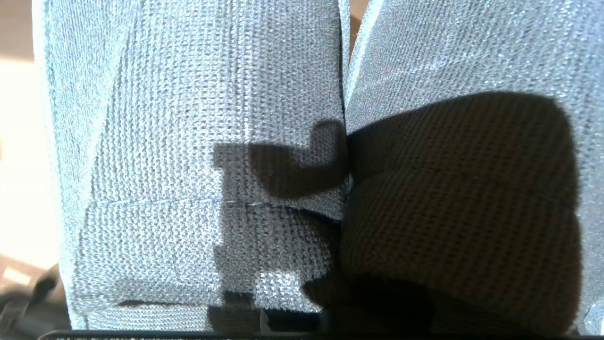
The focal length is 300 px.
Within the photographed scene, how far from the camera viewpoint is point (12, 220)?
0.60 metres

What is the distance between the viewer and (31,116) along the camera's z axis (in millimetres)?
562

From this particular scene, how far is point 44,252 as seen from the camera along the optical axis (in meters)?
0.60
